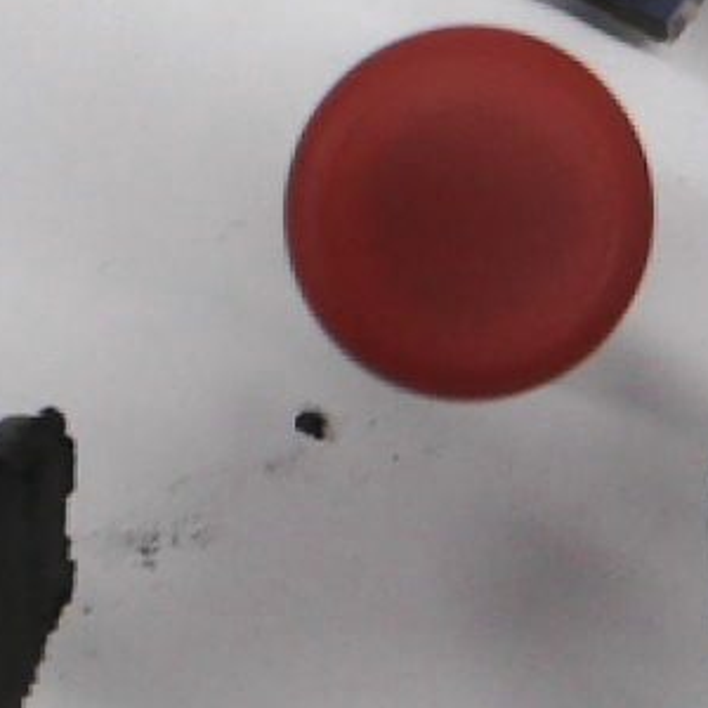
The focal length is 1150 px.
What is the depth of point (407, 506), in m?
0.195
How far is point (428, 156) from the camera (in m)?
0.119
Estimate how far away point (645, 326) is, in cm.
19.5
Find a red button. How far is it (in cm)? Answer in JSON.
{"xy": [470, 206], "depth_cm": 11.9}
